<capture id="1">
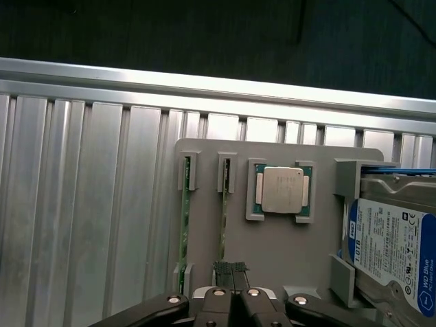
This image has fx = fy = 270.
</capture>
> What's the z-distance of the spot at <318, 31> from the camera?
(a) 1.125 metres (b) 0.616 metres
a
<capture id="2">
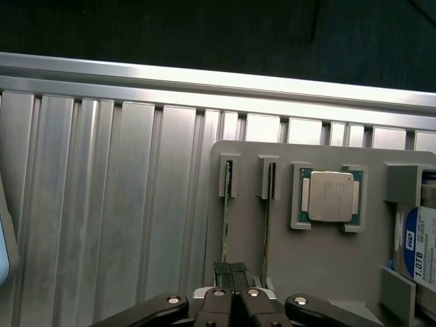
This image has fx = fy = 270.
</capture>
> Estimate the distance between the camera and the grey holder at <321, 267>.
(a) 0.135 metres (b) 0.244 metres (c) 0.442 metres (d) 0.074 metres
b
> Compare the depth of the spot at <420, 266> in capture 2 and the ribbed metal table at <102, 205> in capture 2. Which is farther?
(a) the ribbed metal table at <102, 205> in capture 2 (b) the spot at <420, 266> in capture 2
a
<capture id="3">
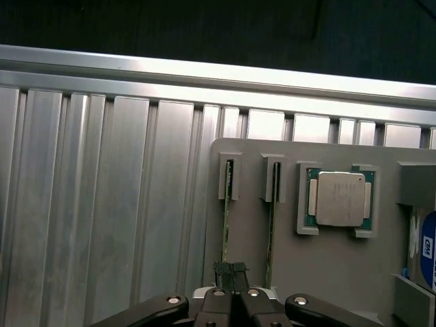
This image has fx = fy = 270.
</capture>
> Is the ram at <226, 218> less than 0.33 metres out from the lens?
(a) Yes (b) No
a
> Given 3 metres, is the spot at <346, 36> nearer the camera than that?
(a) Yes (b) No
a
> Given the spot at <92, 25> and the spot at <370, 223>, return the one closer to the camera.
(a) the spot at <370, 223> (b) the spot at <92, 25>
a
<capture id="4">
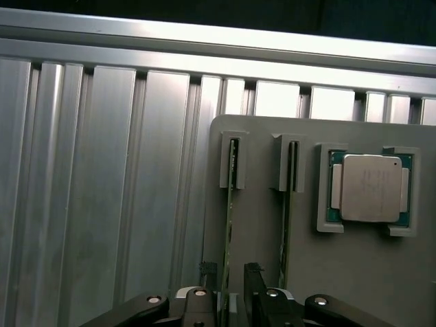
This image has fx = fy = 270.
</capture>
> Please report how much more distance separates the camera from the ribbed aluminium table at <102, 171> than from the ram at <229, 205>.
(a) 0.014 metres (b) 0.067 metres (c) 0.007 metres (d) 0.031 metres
d
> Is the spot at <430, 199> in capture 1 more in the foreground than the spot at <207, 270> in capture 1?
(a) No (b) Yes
b
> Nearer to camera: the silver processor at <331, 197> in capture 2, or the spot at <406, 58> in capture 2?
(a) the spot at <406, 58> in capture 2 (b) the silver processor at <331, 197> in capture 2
b
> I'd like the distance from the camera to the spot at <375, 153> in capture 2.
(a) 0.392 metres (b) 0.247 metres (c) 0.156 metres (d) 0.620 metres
b
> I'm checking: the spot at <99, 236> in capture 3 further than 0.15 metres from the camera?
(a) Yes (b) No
a
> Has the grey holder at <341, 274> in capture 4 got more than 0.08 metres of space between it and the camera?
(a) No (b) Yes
b
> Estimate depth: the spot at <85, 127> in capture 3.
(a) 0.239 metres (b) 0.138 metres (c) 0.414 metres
a
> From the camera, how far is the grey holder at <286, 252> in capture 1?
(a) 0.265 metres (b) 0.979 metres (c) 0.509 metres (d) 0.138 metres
a
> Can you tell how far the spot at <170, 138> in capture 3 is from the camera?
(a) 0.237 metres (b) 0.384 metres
a
